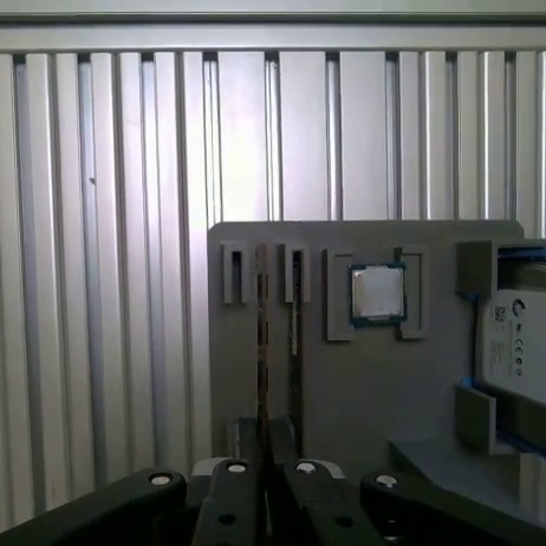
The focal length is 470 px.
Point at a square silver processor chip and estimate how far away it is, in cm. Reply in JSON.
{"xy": [377, 300], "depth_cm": 28.4}
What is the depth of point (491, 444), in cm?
26.7
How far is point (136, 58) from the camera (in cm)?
29.1
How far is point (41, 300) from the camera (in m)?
0.293
